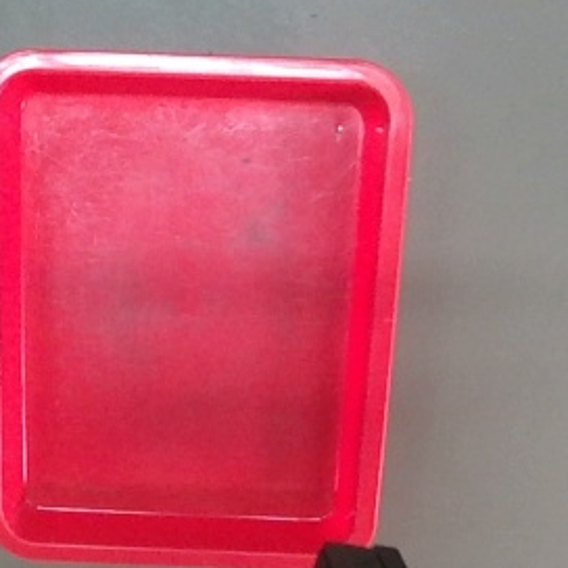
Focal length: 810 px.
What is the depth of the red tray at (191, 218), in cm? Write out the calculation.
True size ≈ 32.9 cm
Edge pixels: (178, 563), (194, 58)
Size in pixels = √((194 - 178)² + (563 - 58)²) = 505 px
Distance from the camera = focal length · true size / size in pixels = 810 · 32.9 / 505 = 52.8 cm
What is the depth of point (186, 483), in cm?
56.5
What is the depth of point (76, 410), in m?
0.555
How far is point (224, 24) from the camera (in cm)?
50.1
